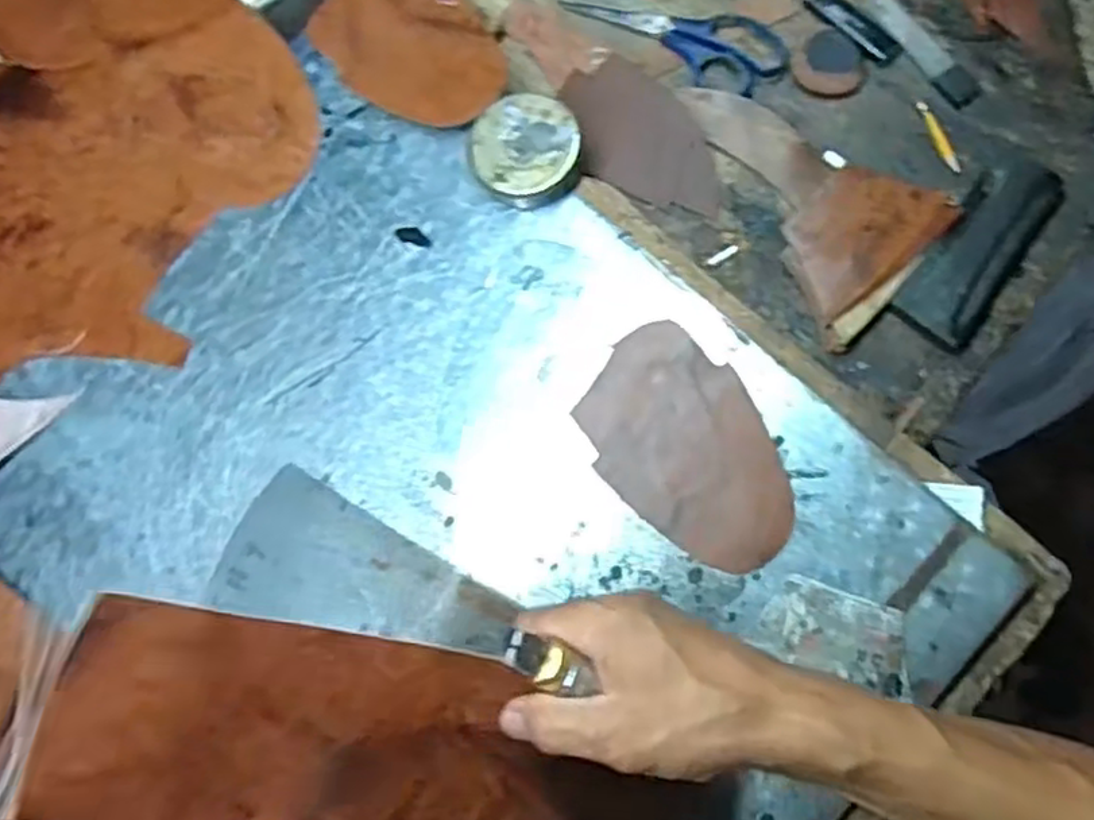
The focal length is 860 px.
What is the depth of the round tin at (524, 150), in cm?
59.1
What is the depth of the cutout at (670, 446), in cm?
53.8
